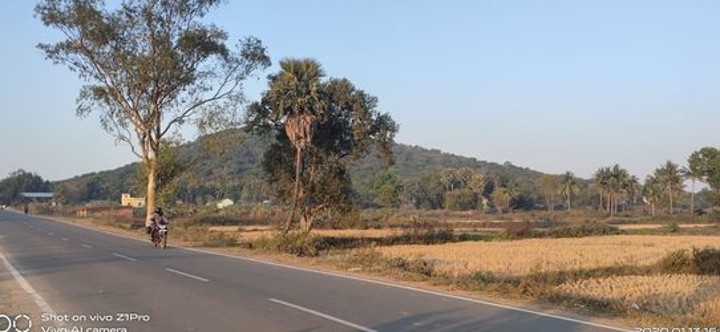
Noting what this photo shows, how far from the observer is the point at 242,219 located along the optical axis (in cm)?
7592

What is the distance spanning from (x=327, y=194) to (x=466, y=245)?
29.7ft

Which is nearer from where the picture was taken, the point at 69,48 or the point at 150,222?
the point at 150,222

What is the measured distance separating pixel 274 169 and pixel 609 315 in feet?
107

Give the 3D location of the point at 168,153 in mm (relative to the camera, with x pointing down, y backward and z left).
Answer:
(-914, -49972, 13899)

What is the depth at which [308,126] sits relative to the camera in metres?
35.5

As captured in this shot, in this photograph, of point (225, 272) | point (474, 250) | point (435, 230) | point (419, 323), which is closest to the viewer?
point (419, 323)

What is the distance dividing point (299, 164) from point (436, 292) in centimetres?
2210

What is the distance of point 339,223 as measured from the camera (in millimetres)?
52501

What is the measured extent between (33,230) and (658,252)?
124 ft

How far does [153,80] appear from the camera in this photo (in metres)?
41.9

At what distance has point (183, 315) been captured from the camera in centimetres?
1157

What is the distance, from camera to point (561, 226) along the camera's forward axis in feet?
227

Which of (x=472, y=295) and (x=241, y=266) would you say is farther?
(x=241, y=266)

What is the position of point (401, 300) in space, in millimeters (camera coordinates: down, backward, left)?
(2686, -13762, -833)

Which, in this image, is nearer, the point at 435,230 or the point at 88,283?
the point at 88,283

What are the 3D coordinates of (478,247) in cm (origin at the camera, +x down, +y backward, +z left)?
(458, -3874, -666)

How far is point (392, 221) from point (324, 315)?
64094 millimetres

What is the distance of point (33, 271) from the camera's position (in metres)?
18.9

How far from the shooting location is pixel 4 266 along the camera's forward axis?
20.8 metres

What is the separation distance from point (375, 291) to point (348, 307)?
8.97ft

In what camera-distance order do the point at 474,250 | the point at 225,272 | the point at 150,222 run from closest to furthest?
the point at 225,272 → the point at 150,222 → the point at 474,250

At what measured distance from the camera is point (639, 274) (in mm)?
23335
